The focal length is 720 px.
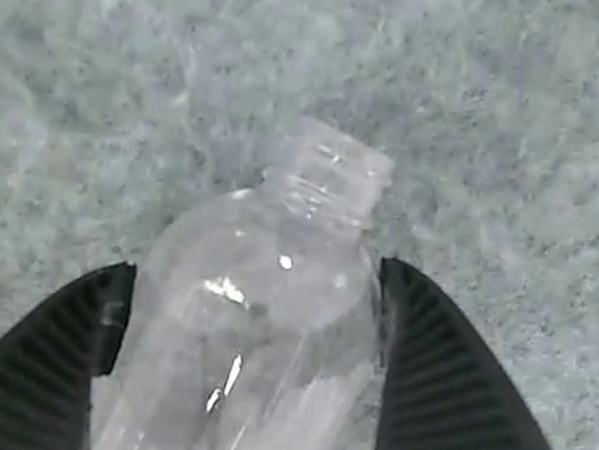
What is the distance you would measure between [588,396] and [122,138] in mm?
117

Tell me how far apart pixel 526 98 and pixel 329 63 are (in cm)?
3.9

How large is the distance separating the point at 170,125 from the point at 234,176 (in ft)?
0.05

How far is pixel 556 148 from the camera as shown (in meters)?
0.14

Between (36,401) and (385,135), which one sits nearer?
(36,401)

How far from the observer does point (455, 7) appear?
0.13m

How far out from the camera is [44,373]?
0.325ft

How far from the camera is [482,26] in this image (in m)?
0.13

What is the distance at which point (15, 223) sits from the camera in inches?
4.80

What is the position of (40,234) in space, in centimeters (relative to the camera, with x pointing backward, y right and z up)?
(-12.4, -4.5, -0.2)

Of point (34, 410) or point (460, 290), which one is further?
point (460, 290)

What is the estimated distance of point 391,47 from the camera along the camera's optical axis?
0.13 meters

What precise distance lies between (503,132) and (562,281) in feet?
0.12

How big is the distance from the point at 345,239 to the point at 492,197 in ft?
0.11

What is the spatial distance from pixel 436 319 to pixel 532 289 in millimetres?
46

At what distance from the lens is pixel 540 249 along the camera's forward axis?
151 mm

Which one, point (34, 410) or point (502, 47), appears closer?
point (34, 410)

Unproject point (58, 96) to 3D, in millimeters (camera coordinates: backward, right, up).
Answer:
(-116, -40, 21)

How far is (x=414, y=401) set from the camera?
10.0cm

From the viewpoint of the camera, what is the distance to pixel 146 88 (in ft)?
0.39

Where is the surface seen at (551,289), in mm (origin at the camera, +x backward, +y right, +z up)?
(-155, 52, -13)
